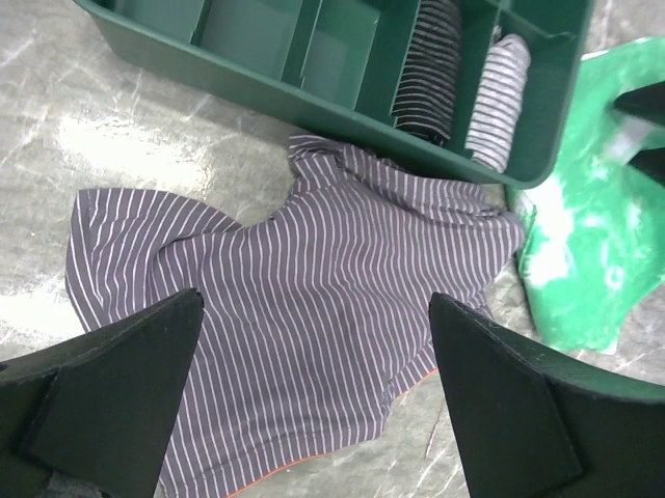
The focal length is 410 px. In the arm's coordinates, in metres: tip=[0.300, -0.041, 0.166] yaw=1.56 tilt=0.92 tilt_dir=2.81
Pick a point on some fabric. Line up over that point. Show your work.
Fabric: pixel (497, 106)
Spot straight below the gripper: (245, 272)
Gap right in the image ~ 0.167 m
Gap up in the image ~ 0.120 m
Image right, in the arm's axes = (cos(yaw), sin(yaw)) = (cos(1.56), sin(1.56)) = (0.011, 1.000)
Image up, in the arm's axes = (-sin(yaw), cos(yaw)) = (-1.000, 0.011)
Move = gap right * image right + gap up * image up = 0.167 * (0.011, 1.000) + 0.120 * (-1.000, 0.011) = (-0.118, 0.168) m
Target = tip + move = (0.300, -0.041) + (-0.118, 0.168) = (0.182, 0.127) m
Distance to move = sqrt((-0.118)**2 + 0.168**2) = 0.205 m
Lined up to begin with (within 0.02 m)? 0.205 >= 0.02, so no
